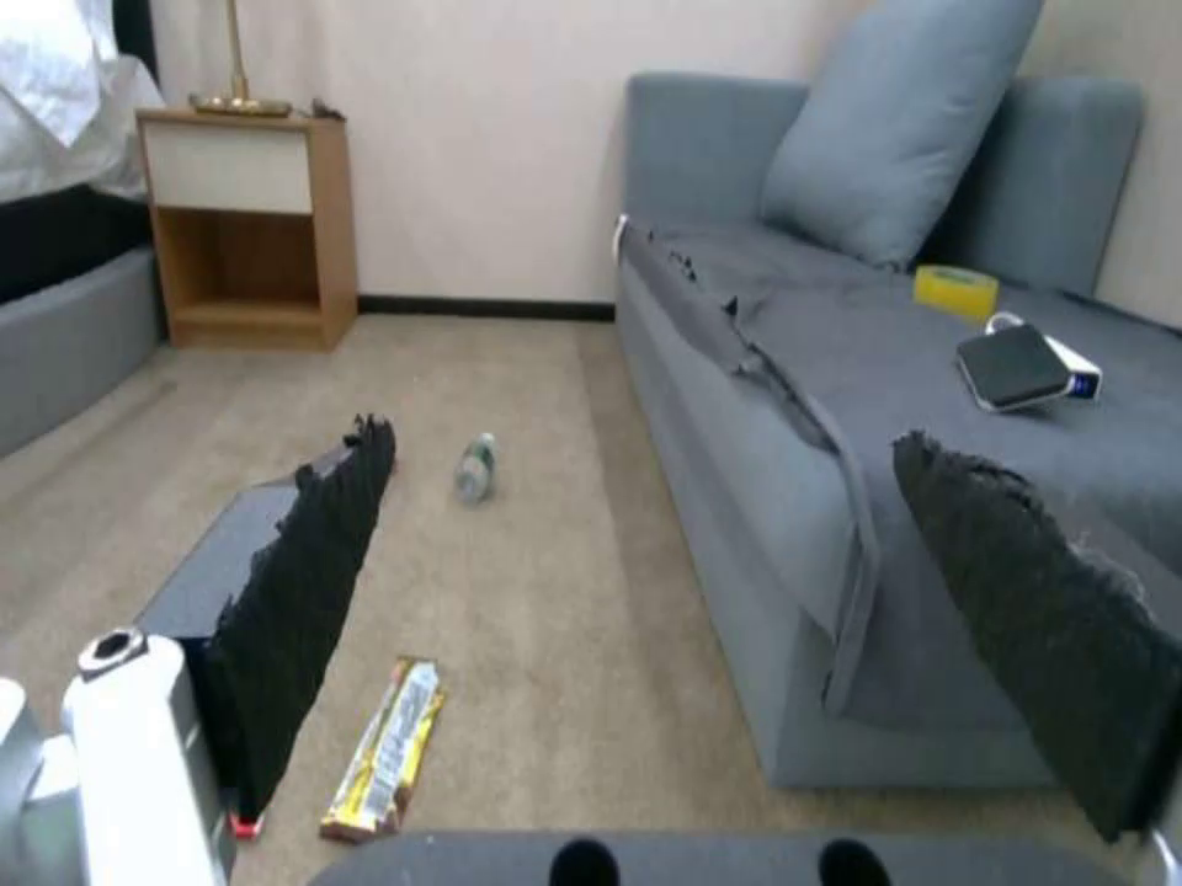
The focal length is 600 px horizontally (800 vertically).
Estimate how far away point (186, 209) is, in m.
1.554
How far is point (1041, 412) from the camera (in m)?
0.613
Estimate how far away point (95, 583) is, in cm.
82.4
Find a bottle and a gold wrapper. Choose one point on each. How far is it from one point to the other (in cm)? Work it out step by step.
Bottle: pixel (474, 466), depth ≈ 105.2 cm
Gold wrapper: pixel (383, 747), depth ≈ 63.6 cm
Difference in the image plane ≈ 21.4 cm
Depth difference = 105.2 - 63.6 = 41.6 cm
Straight-line distance = √(difference in the image plane² + depth difference²) = √(21.4² + 41.6²) = 46.8 cm
